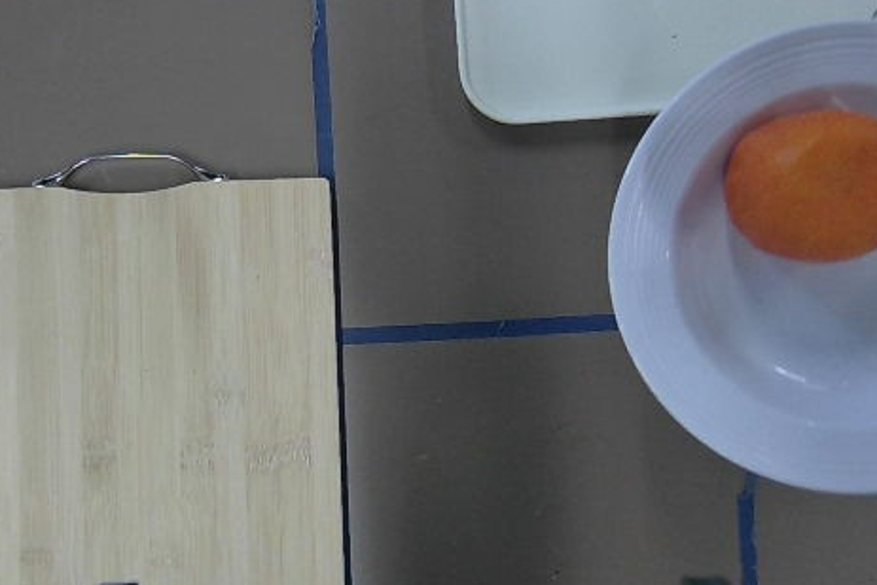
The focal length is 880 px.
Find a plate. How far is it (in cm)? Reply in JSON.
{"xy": [788, 364], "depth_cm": 49.0}
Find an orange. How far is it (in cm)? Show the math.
Location: (819, 178)
Endpoints: (818, 110), (818, 260)
Size in pixels = 260 − 110 = 150 px
Actual size ≈ 7.5 cm
Depth = focal length × actual size / size in pixels = 880 × 7.5 / 150 = 44.0 cm
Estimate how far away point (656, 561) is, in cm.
52.6
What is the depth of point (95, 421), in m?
0.533
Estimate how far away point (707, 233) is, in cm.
46.4
